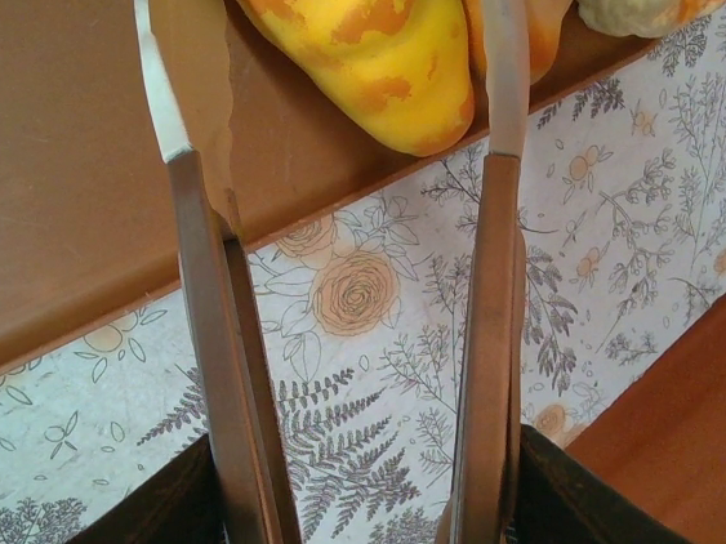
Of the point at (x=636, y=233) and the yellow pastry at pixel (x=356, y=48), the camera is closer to the yellow pastry at pixel (x=356, y=48).
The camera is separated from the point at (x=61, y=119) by 14.5 cm.
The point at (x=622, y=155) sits 25.9 cm from the camera.
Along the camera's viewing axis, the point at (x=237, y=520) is 7.4 cm out.
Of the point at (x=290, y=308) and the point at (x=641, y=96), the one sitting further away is the point at (x=641, y=96).
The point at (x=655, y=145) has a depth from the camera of 26.7 cm.
